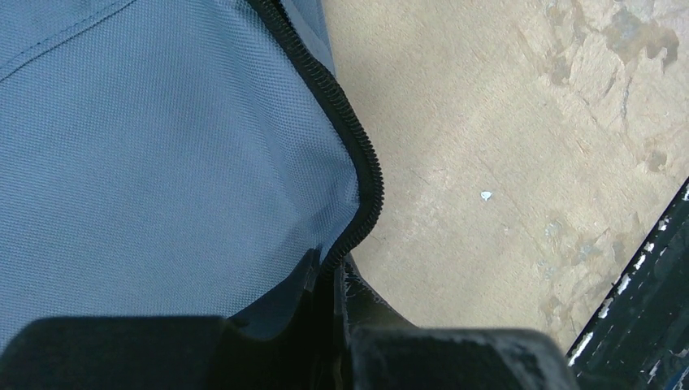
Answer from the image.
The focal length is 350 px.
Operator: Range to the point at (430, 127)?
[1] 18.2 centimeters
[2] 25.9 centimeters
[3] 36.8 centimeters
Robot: 1
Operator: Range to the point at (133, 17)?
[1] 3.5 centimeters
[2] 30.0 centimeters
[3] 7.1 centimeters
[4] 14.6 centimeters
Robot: 4
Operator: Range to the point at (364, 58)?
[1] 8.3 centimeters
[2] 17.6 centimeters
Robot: 2
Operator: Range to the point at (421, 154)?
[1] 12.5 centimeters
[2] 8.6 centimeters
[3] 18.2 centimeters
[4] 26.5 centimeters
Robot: 3
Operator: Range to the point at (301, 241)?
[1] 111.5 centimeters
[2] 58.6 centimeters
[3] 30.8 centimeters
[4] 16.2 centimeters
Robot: 4
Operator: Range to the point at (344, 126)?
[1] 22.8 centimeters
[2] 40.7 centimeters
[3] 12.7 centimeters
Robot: 3
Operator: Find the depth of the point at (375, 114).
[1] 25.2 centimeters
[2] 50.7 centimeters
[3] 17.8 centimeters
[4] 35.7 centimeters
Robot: 3
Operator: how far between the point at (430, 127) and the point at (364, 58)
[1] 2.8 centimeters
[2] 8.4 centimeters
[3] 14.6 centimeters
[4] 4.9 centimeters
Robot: 4
